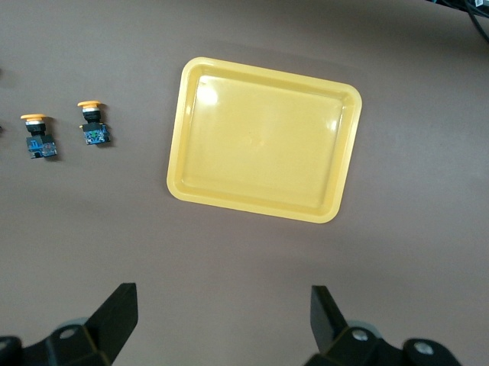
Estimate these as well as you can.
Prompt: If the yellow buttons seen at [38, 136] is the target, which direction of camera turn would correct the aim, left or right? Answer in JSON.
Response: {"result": "left"}

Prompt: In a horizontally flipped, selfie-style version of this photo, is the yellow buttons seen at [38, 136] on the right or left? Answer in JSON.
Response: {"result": "right"}

